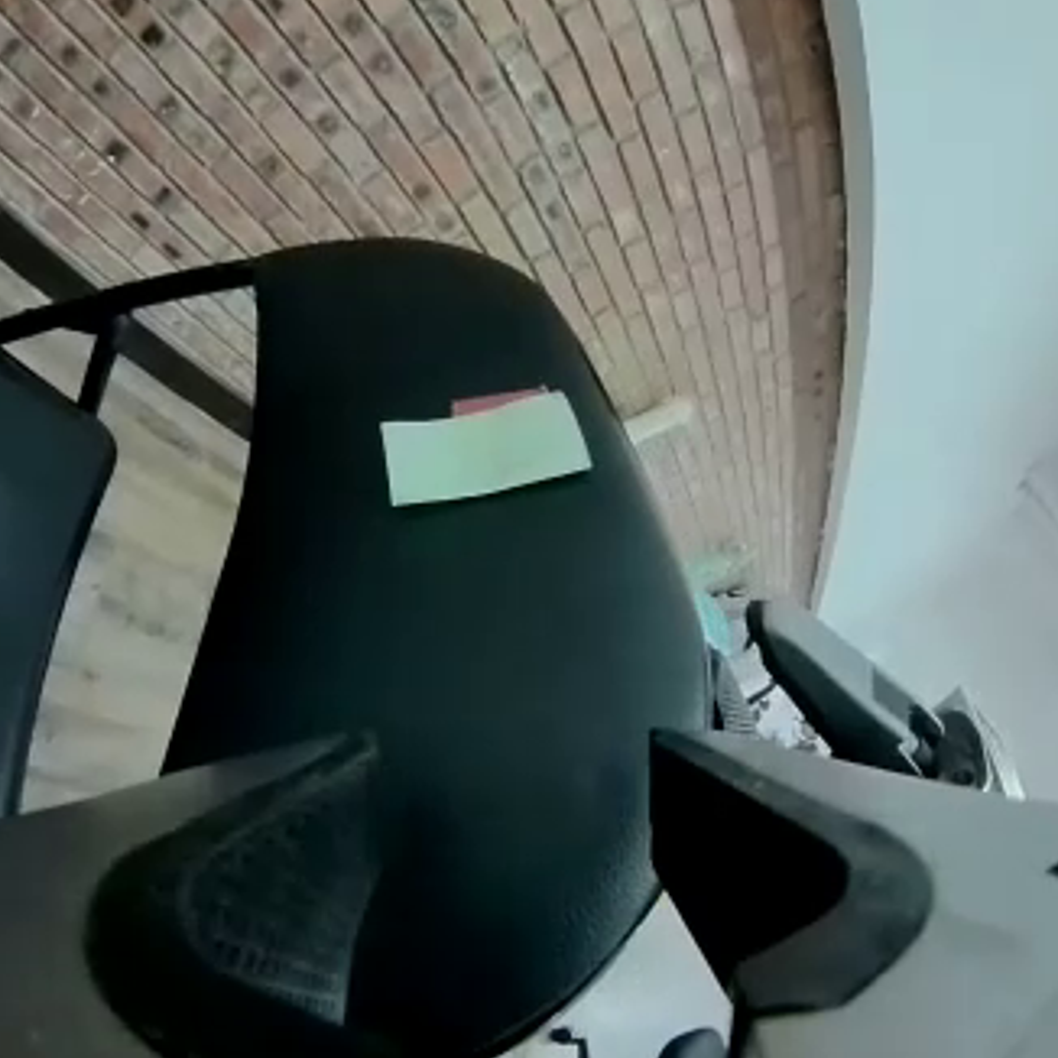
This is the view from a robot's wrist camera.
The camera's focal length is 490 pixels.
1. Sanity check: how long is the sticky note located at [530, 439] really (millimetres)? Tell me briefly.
Measured end to end, the sticky note located at [530, 439] is approximately 74 millimetres.
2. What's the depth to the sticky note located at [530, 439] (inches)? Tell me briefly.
Along the camera's viewing axis, the sticky note located at [530, 439] is 7.3 inches out.
